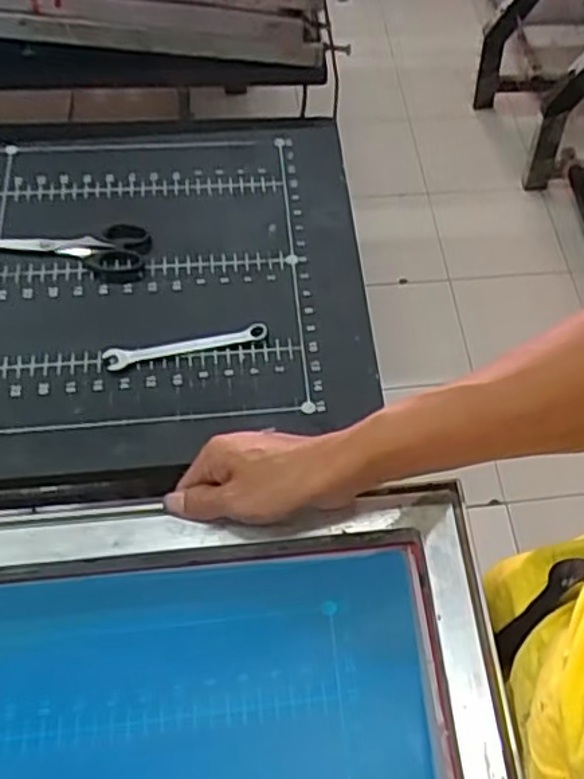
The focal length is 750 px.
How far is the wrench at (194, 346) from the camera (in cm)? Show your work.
Opposite edges: (102, 363), (268, 334)
Physical size across the line of sight ≈ 13.4 cm
Size in the image = sqrt((268 - 102)^2 + (363 - 334)^2) = 169 px
Distance from the camera = focal length * physical size / size in the image = 750 * 13.4 / 169 = 59.5 cm
